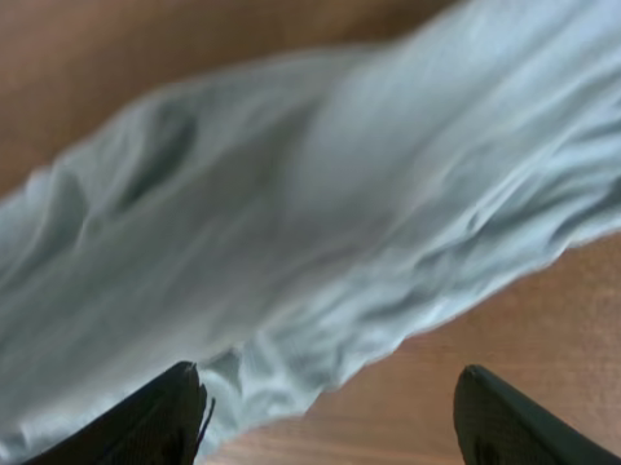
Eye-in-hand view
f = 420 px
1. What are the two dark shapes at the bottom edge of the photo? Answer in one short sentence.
They are the tips of the gripper's fingers.
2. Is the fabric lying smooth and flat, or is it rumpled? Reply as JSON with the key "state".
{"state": "rumpled"}
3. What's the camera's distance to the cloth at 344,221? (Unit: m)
0.180
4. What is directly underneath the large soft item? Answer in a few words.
A brown surface
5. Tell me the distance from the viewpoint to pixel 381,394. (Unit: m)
0.179
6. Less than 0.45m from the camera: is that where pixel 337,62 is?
Yes.
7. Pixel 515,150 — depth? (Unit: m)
0.153
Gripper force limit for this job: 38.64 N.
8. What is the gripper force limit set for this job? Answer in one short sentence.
The gripper force limit is 38.64 N.
